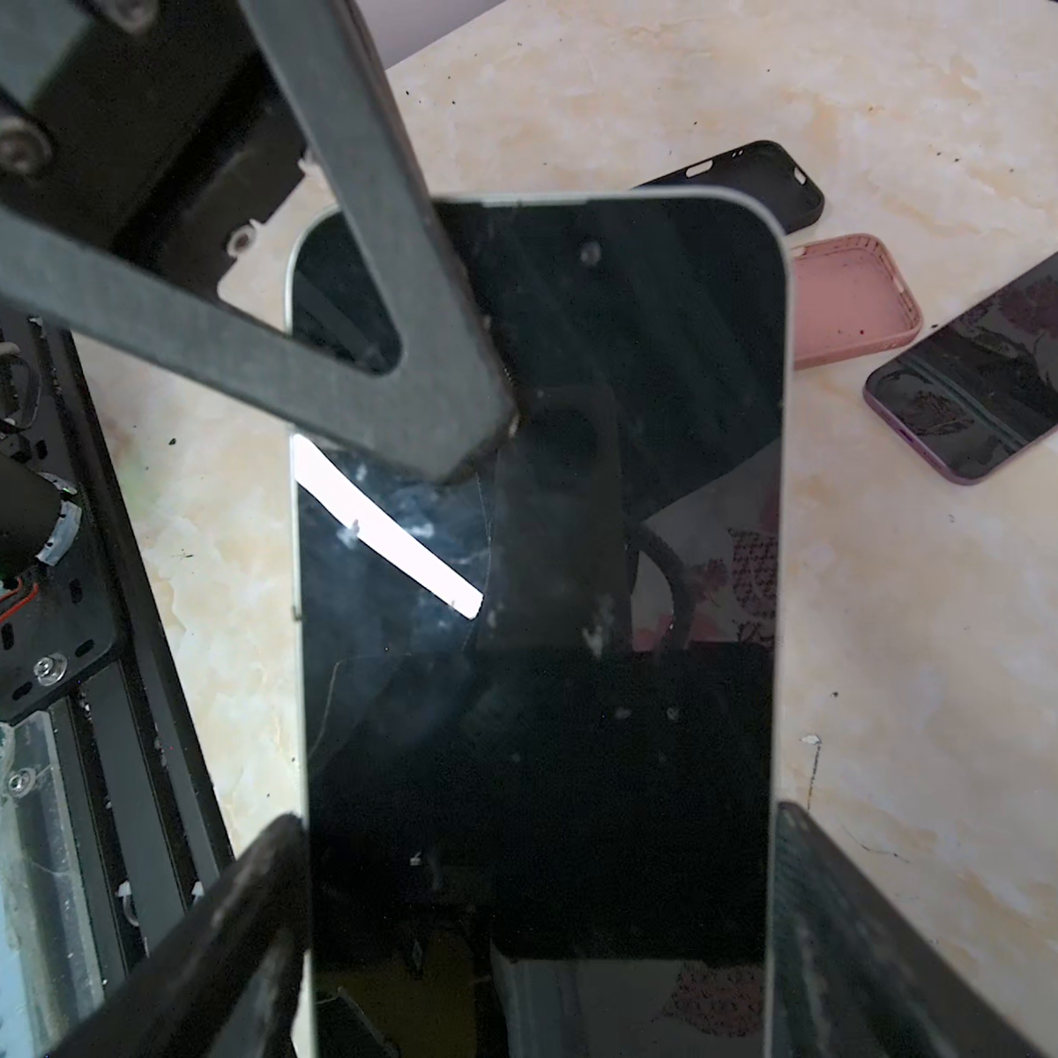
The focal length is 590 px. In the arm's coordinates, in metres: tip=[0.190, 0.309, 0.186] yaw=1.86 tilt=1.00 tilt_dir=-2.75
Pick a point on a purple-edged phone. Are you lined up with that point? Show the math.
Purple-edged phone: pixel (1025, 362)
Going straight down, the gripper lands at: (528, 841)
Offset right in the image ≈ 0.227 m
Offset up in the image ≈ 0.201 m
Image right, in the arm's axes = (cos(yaw), sin(yaw)) = (cos(1.86), sin(1.86)) = (-0.285, 0.958)
Image up, in the arm's axes = (-sin(yaw), cos(yaw)) = (-0.958, -0.285)
Move = offset right × image right + offset up × image up = 0.227 × (-0.285, 0.958) + 0.201 × (-0.958, -0.285) = (-0.257, 0.160) m
Goal = tip + move = (0.190, 0.309) + (-0.257, 0.160) = (-0.067, 0.469) m
Distance to move = √((-0.257)² + 0.160²) = 0.303 m
Lined up (within 0.02 m)? 0.303 ≥ 0.02, so no
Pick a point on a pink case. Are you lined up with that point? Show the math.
Pink case: pixel (851, 298)
Going straight down, the gripper lands at: (528, 841)
Offset right in the image ≈ 0.161 m
Offset up in the image ≈ 0.259 m
Image right, in the arm's axes = (cos(yaw), sin(yaw)) = (cos(1.86), sin(1.86)) = (-0.285, 0.958)
Image up, in the arm's axes = (-sin(yaw), cos(yaw)) = (-0.958, -0.285)
Move = offset right × image right + offset up × image up = 0.161 × (-0.285, 0.958) + 0.259 × (-0.958, -0.285) = (-0.294, 0.080) m
Goal = tip + move = (0.190, 0.309) + (-0.294, 0.080) = (-0.104, 0.389) m
Distance to move = √((-0.294)² + 0.080²) = 0.305 m
Lined up (within 0.02 m)? 0.305 ≥ 0.02, so no
